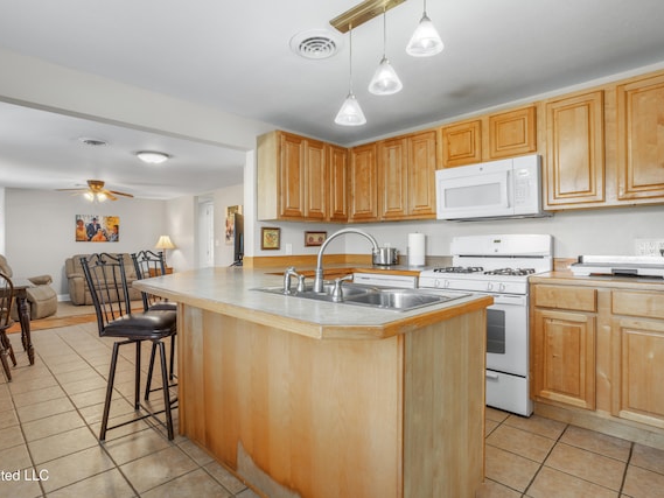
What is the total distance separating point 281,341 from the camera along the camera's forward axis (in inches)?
58.2

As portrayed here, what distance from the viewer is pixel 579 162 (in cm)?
264

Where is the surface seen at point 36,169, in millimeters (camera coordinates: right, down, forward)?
(-4356, -1168, 5351)

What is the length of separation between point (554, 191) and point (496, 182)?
0.40 m

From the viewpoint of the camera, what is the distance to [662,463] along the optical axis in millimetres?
1948

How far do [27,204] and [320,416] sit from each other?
8.31 m

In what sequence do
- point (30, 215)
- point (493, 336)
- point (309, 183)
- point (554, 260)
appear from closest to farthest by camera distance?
point (493, 336)
point (554, 260)
point (309, 183)
point (30, 215)

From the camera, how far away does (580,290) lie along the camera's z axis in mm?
2288

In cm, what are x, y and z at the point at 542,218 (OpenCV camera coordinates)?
(171, -25, 310)

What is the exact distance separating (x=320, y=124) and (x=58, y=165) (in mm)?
3959

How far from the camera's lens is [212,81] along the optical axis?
9.00 feet

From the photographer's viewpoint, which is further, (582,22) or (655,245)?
(655,245)

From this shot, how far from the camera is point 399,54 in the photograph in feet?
7.84

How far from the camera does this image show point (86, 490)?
63.5 inches

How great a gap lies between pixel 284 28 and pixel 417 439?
212 cm

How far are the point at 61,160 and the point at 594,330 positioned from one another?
19.8 feet

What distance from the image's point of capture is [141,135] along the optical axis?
3.93 m

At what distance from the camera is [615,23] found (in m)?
2.12

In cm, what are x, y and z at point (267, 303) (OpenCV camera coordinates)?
(-24, 20, 137)

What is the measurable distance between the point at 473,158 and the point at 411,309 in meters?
2.34

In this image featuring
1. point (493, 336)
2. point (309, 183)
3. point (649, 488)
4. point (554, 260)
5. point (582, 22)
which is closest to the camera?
point (649, 488)

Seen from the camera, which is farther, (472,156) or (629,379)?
(472,156)

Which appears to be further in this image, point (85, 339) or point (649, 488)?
point (85, 339)
